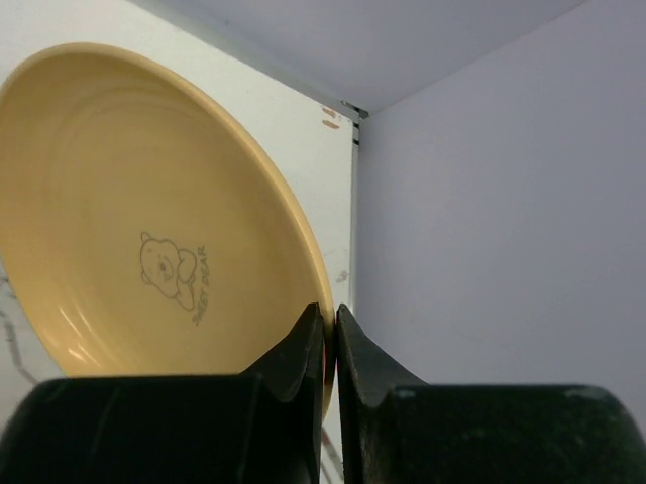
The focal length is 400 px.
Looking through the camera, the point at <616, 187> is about 389 mm away.
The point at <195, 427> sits 31 mm from the camera.
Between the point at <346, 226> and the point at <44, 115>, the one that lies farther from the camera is the point at <346, 226>.
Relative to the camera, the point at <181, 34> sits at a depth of 437 mm.
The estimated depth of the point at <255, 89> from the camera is 494 mm.
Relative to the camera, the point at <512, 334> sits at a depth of 436 mm.
